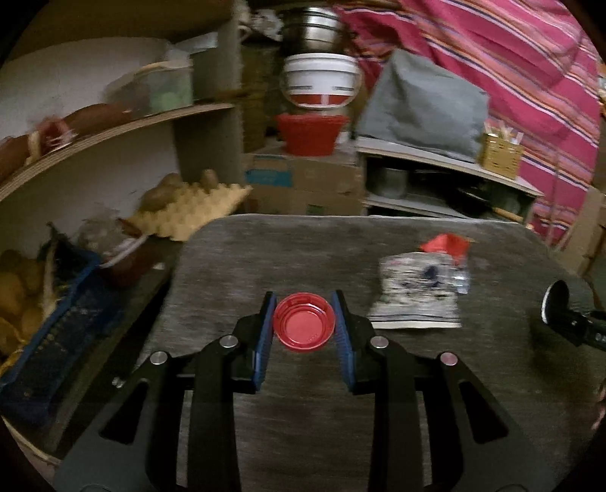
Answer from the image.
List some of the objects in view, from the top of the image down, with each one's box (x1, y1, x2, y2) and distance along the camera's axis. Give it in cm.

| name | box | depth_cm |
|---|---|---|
| gray cloth cover | [356, 50, 489, 162] | 63.8 |
| white plastic bucket | [281, 53, 362, 110] | 71.2 |
| clear plastic container | [105, 60, 193, 117] | 35.4 |
| red plastic bucket | [276, 114, 349, 156] | 65.5 |
| cardboard box | [243, 143, 365, 215] | 68.5 |
| yellow egg carton | [129, 182, 252, 241] | 57.5 |

